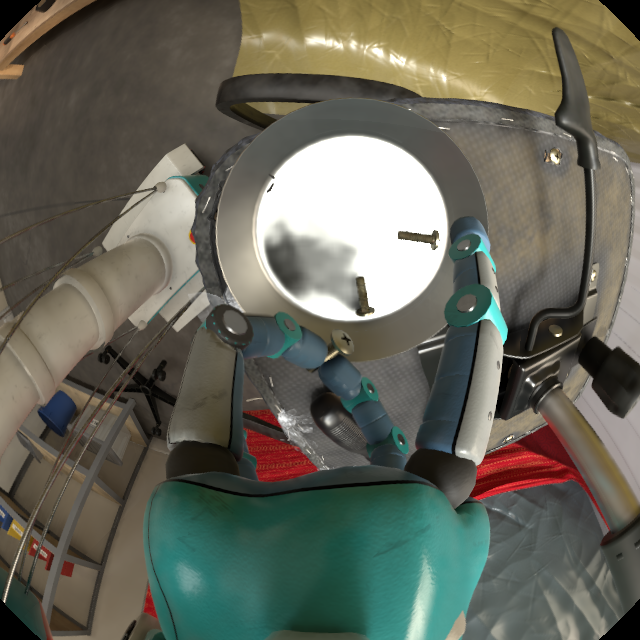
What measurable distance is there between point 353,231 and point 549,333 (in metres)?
0.19

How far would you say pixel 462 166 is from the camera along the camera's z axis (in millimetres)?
101

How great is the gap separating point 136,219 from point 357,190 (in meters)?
0.66

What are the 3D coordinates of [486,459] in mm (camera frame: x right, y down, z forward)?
(639, 536, 734)

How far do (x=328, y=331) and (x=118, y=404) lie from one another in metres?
1.67

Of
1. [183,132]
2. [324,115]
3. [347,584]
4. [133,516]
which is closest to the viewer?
[347,584]

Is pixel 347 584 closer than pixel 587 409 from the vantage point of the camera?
Yes

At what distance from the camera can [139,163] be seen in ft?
2.03

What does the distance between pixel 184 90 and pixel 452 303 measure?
3.212 ft

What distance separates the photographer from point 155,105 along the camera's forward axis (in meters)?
0.51

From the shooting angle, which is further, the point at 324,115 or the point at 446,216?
the point at 446,216

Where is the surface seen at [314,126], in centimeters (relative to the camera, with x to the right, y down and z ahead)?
(-0.3, -9.7, 10.3)

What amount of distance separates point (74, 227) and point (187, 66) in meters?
0.81

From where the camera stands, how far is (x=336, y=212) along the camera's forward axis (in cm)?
13.8

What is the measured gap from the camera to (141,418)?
1347 millimetres

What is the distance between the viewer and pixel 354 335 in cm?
16.9

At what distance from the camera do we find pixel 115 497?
0.89 metres

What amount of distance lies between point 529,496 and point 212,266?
1.26m

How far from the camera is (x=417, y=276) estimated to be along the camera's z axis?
15.8 centimetres

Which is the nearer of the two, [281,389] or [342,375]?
[342,375]

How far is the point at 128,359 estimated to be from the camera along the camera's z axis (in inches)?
42.20

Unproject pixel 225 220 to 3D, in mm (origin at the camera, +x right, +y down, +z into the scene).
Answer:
(-49, -51, 119)

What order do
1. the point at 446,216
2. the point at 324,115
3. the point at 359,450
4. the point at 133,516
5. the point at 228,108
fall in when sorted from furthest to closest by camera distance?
the point at 133,516 → the point at 228,108 → the point at 359,450 → the point at 446,216 → the point at 324,115
